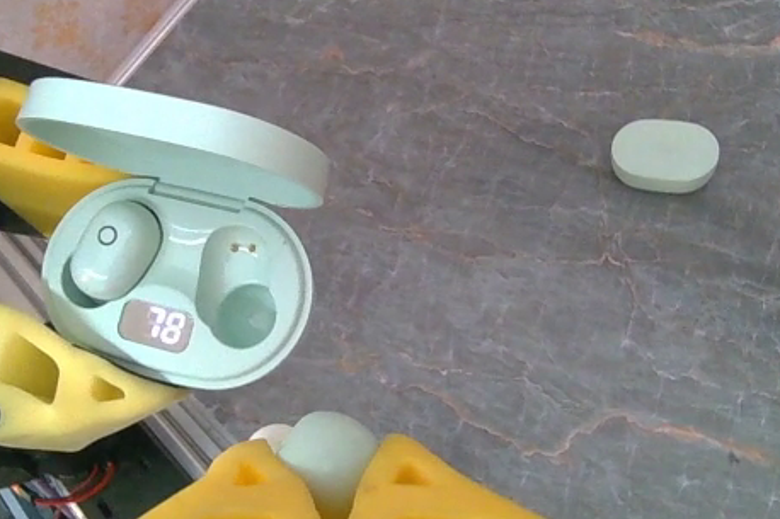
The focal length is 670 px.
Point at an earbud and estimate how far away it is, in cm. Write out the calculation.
Pixel: (118, 249)
Edge pixels: (89, 297), (141, 207)
Apparent span = √((141 − 89)² + (297 − 207)²) = 104 px
Physical span ≈ 2.1 cm
Distance = focal length × physical span / apparent span = 670 × 2.1 / 104 = 13.5 cm
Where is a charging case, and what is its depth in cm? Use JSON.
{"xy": [217, 312], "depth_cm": 13.7}
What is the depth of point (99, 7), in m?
0.665
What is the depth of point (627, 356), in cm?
38.3
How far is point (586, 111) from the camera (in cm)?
45.0
